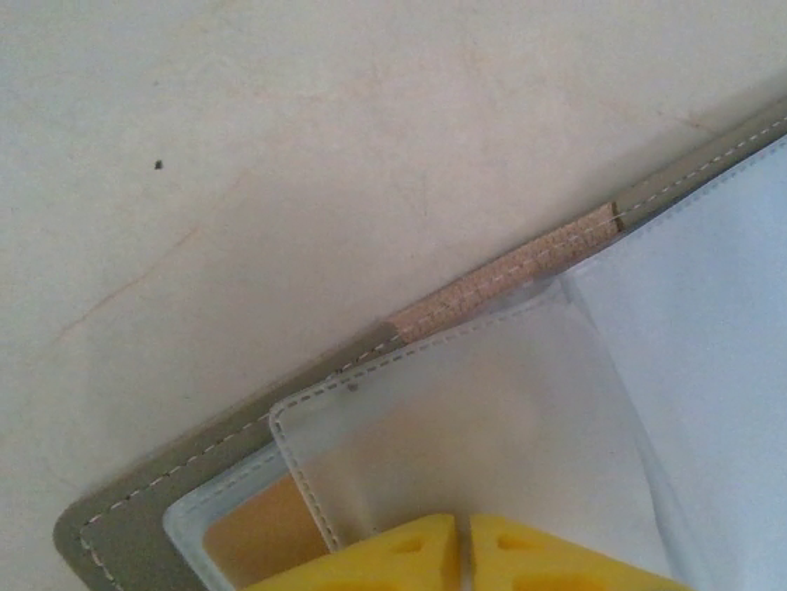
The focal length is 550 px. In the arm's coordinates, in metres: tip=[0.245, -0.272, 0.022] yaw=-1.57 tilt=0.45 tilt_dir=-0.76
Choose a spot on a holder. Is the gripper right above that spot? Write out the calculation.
Holder: pixel (119, 555)
Where the gripper would land: (444, 520)
Error right in the image: about -0.054 m
Error up in the image: about 0.002 m
Image right, in the arm's axes = (cos(yaw), sin(yaw)) = (cos(-1.57), sin(-1.57)) = (0.001, -1.000)
Image up, in the arm's axes = (-sin(yaw), cos(yaw)) = (1.000, 0.001)
Move = error right * image right + error up * image up = -0.054 * (0.001, -1.000) + 0.002 * (1.000, 0.001) = (0.002, 0.054) m
Target = tip + move = (0.245, -0.272) + (0.002, 0.054) = (0.247, -0.218) m
Length of the move = sqrt(0.002^2 + 0.054^2) = 0.054 m
Lined up (within 0.02 m)? 0.054 >= 0.02, so no
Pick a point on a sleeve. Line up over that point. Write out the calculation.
Sleeve: pixel (477, 423)
Where the gripper would land: (444, 520)
Error right in the image: about 0.004 m
Error up in the image: about 0.019 m
Image right, in the arm's axes = (cos(yaw), sin(yaw)) = (cos(-1.57), sin(-1.57)) = (0.001, -1.000)
Image up, in the arm's axes = (-sin(yaw), cos(yaw)) = (1.000, 0.001)
Move = error right * image right + error up * image up = 0.004 * (0.001, -1.000) + 0.019 * (1.000, 0.001) = (0.019, -0.004) m
Target = tip + move = (0.245, -0.272) + (0.019, -0.004) = (0.264, -0.276) m
Length of the move = sqrt(0.019^2 + (-0.004)^2) = 0.019 m
Lined up already (within 0.02 m)? 0.019 < 0.02, so yes
